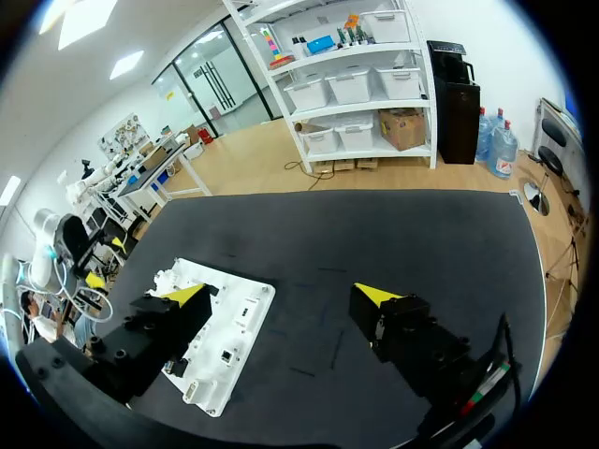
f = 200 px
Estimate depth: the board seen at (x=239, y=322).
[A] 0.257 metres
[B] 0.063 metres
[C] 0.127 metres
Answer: A
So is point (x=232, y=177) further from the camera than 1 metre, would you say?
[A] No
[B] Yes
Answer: B
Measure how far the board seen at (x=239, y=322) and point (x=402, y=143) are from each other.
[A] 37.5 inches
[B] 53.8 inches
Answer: B
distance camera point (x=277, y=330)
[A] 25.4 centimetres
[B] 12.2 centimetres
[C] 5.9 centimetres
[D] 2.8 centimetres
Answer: A
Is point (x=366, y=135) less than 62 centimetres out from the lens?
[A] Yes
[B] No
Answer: B
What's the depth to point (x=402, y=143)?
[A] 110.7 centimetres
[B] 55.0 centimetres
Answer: A
